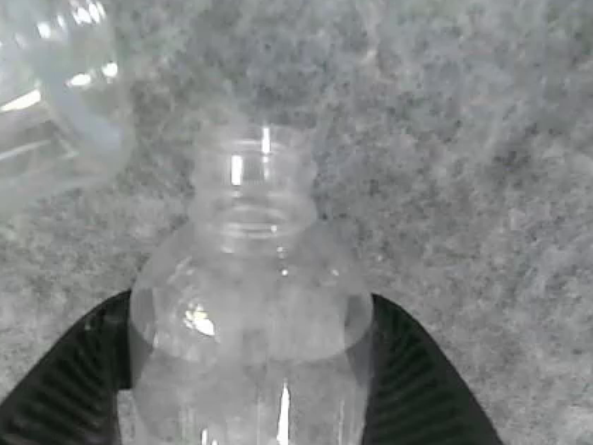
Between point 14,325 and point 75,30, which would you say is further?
point 14,325

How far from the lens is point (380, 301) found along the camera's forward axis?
0.128m

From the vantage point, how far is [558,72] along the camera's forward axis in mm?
116

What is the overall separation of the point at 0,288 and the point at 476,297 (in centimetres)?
9.8

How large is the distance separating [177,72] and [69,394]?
5.7 centimetres

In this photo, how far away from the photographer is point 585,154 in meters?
0.122

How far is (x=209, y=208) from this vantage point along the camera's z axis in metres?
0.117

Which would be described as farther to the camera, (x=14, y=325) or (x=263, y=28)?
(x=14, y=325)

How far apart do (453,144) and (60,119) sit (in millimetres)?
74

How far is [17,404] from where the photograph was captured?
92mm

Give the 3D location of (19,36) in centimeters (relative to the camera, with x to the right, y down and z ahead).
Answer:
(-4.9, -3.3, 11.1)

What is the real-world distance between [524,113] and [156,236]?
0.240ft

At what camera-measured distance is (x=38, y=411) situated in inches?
3.64

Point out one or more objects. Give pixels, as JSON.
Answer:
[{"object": "uncapped clear bottle", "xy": [247, 421]}]

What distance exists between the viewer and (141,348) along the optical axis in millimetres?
118

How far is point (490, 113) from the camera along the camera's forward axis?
11.9 centimetres

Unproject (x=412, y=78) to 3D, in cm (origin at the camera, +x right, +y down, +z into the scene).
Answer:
(2.1, -2.6, 11.5)
